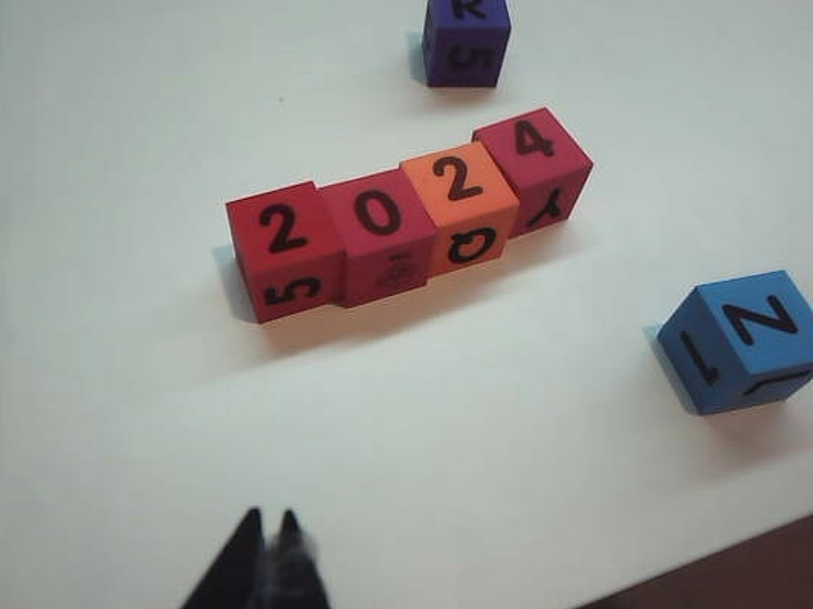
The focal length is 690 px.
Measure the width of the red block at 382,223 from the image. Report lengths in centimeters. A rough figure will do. 5 cm.
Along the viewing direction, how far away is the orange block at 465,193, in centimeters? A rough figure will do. 38 cm.
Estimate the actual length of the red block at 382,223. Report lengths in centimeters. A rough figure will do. 7 cm.
